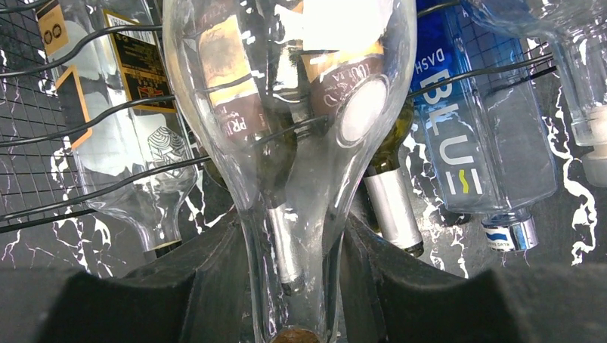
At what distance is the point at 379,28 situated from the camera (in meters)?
0.11

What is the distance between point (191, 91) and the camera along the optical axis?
0.359 ft

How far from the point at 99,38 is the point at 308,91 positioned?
0.19 m

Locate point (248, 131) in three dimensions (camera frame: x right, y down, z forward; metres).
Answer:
(-0.018, -0.013, 0.108)

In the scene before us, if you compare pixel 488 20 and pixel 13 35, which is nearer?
pixel 488 20

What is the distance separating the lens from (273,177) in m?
0.11

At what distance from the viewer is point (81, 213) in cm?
28.9

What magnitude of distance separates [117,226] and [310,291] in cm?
25.0

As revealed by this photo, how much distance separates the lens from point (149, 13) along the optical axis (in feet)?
0.86

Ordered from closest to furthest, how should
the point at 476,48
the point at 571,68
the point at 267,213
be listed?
1. the point at 267,213
2. the point at 571,68
3. the point at 476,48

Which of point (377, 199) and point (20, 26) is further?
point (20, 26)

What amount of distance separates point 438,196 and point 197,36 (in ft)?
0.86

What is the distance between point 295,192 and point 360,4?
65 mm

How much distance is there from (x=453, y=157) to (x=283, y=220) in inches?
6.96

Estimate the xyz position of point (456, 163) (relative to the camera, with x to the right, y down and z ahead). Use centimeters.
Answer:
(11.4, -0.6, 24.5)

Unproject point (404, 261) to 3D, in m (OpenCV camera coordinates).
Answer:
(0.026, 0.023, 0.085)

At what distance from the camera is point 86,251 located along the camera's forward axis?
30.0 cm

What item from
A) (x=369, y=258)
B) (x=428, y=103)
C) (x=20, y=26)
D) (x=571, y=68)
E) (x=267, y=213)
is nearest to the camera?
(x=369, y=258)

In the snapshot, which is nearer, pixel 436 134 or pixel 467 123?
pixel 467 123

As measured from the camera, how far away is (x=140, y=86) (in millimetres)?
231

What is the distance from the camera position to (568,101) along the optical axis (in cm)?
15.4

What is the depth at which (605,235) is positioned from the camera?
305 mm

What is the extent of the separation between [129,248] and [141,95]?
0.15 metres
